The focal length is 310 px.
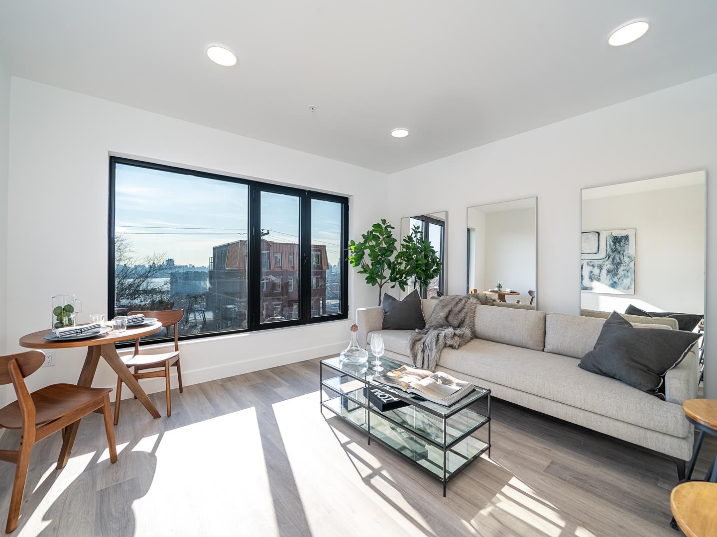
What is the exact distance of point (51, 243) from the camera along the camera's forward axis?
2543 mm

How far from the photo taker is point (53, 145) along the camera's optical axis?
2544 millimetres

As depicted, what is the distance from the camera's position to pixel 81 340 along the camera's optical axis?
1985 millimetres

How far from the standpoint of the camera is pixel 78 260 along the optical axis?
2645 mm

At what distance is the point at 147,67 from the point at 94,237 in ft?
4.81

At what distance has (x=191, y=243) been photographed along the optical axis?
10.9ft

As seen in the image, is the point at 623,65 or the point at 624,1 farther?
the point at 623,65

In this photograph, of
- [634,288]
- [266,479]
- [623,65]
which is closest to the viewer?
[266,479]

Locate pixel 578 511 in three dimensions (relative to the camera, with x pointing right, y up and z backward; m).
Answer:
(1.09, -1.21, -1.56)

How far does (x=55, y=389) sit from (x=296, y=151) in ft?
10.4

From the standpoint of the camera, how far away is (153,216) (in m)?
3.12

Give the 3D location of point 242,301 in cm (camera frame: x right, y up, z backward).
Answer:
(-135, -38, -366)

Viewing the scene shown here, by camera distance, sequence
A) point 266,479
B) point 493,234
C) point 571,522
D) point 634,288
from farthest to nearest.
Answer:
point 493,234 > point 634,288 > point 266,479 > point 571,522

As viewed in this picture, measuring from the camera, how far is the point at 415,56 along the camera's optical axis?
6.98 ft

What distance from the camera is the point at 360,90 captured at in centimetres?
254

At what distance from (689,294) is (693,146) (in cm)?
113

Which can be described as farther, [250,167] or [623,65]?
[250,167]

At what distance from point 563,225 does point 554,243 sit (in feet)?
0.60

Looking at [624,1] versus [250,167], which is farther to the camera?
[250,167]

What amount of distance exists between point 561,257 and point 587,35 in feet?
6.02

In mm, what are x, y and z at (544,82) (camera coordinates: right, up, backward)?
(1428, 1427, -2400)

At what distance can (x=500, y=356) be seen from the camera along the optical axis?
2.62 m

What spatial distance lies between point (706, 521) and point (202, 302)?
3670 mm
